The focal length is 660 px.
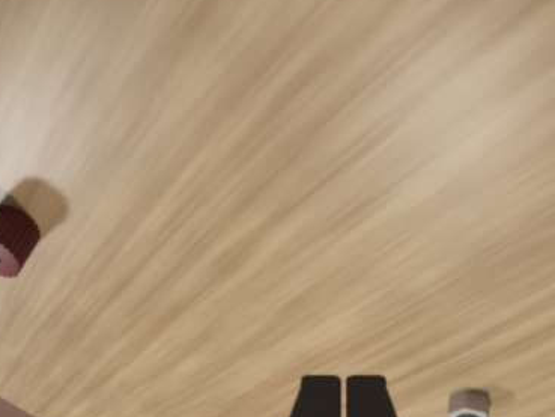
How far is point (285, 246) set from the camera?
10.54 inches

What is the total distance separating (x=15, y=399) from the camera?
17.67 inches

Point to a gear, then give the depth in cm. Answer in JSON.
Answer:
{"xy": [5, 241], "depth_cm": 28.0}

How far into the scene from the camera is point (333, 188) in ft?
0.790

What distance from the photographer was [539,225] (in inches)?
8.94

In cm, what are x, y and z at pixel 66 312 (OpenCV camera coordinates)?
(-11.5, 5.4, 34.5)

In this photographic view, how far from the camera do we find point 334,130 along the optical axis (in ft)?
0.731

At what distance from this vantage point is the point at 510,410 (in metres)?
0.310

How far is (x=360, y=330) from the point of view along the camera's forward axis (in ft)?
0.963

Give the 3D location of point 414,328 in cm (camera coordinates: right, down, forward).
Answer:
(6.0, 5.3, 28.4)

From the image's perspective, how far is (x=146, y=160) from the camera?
10.00 inches

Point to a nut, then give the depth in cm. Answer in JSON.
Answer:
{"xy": [471, 405], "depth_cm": 30.1}
